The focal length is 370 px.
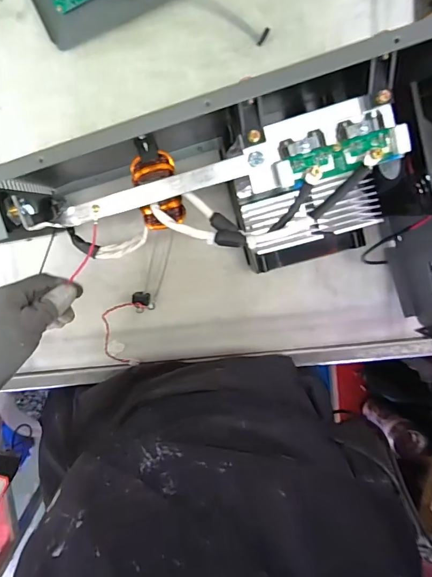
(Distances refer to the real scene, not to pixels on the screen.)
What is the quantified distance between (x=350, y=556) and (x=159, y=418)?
0.623 ft

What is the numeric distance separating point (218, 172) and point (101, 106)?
23.8 centimetres

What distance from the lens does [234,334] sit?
545 mm

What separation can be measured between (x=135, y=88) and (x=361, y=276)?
39.4cm

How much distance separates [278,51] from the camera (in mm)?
485

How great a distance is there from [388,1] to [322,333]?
1.374ft

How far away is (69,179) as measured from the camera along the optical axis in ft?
1.578

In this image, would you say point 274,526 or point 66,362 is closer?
point 274,526

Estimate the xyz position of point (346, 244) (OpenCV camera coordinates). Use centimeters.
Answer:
(14.9, -5.5, 48.8)

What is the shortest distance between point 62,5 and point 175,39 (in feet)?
0.490

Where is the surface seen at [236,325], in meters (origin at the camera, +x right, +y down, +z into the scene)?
(0.021, 0.050, 0.542)

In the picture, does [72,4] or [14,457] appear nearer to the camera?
[14,457]

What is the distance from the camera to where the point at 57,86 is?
18.43 inches

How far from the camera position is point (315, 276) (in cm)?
53.5

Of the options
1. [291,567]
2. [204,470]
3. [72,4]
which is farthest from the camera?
[72,4]

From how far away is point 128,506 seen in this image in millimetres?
171

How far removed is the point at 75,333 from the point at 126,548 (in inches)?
17.40

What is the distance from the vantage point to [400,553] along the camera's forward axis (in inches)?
7.86

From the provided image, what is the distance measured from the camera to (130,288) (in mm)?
536

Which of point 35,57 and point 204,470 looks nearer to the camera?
point 204,470

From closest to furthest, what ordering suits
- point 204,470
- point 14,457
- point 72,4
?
point 204,470
point 14,457
point 72,4

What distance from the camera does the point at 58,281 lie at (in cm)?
37.0

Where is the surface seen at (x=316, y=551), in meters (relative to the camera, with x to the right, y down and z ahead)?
(0.045, 0.126, 0.200)
